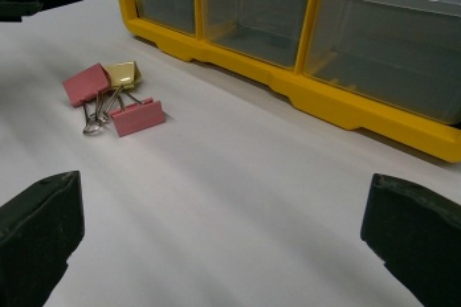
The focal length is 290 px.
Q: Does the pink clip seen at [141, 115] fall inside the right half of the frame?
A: no
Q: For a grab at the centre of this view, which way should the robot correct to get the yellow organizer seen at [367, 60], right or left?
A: right
